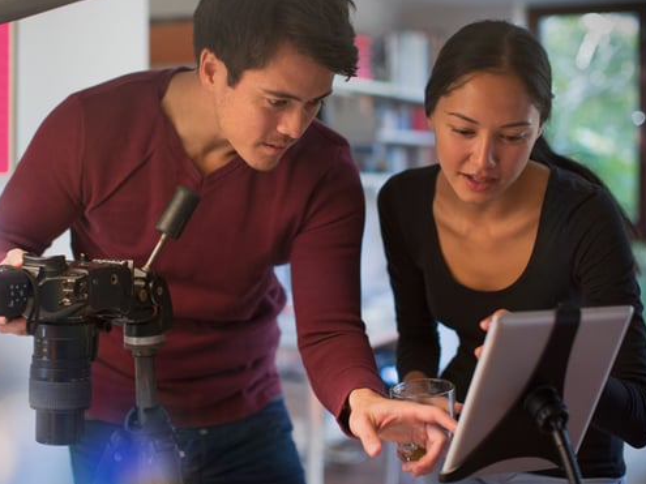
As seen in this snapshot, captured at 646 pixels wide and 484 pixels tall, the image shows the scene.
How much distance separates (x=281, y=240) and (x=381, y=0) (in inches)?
215

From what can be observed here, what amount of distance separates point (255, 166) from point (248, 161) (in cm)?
1

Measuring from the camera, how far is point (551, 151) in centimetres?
156

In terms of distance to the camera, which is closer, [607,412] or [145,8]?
[607,412]

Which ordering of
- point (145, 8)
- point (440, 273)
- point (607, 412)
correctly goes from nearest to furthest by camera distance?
1. point (607, 412)
2. point (440, 273)
3. point (145, 8)

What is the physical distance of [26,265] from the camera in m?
1.05

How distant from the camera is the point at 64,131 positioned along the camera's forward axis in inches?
54.6

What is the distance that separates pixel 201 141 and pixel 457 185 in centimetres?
39

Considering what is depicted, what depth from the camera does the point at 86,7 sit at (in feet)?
7.70

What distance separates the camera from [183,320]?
146cm

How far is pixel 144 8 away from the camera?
2526 millimetres

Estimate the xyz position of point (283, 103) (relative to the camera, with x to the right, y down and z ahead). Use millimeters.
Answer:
(-51, -180, 1228)

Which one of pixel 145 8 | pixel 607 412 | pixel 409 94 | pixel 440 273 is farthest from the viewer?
pixel 409 94

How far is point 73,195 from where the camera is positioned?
1.39 metres

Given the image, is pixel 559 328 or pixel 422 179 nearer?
pixel 559 328

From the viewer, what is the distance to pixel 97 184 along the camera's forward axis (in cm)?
138

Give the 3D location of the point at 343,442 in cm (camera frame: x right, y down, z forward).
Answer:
(10, 99, 467)

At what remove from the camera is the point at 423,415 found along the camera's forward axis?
113cm

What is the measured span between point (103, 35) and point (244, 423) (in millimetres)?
1282

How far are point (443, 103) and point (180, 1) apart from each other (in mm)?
1986

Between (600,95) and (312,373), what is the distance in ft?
18.8

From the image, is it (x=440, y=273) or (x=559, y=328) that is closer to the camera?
(x=559, y=328)

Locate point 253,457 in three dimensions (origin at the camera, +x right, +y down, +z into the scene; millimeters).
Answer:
(-110, 342, 1504)
